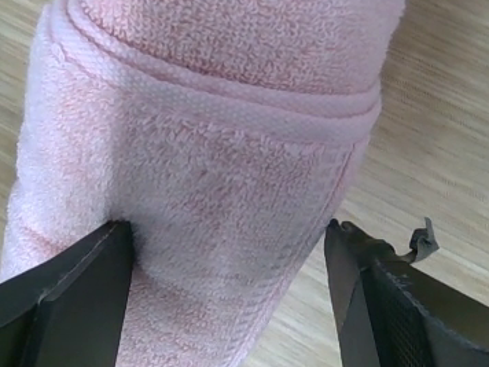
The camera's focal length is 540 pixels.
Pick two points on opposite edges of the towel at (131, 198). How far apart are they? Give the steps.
True size ≈ 8.2 cm
Opposite edges: (17, 172), (315, 242)
Size in pixels = √((315 - 17)² + (242 - 172)²) = 306 px
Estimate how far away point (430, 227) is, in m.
0.18
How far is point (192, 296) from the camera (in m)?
0.14
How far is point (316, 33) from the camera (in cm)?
11.3
